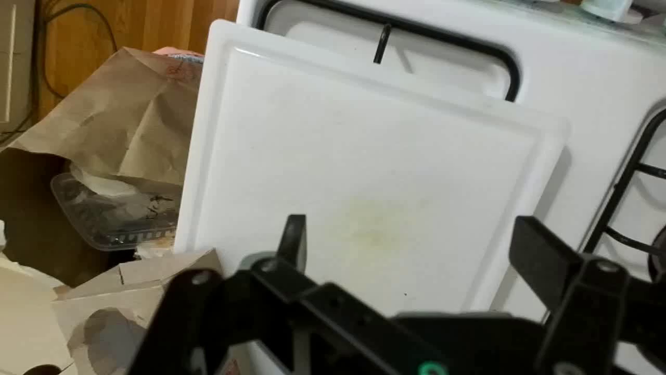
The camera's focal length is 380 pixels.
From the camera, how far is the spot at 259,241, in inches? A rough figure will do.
Looks like 13 in.

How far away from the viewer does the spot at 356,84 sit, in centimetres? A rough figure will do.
Its depth is about 29 cm.

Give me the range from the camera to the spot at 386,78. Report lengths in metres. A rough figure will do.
Looks like 0.29 m.

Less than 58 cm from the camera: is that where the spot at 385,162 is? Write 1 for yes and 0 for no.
1

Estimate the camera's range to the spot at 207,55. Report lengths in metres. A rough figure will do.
I'd say 0.31 m.

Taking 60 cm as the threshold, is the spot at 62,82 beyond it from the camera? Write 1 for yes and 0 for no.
1

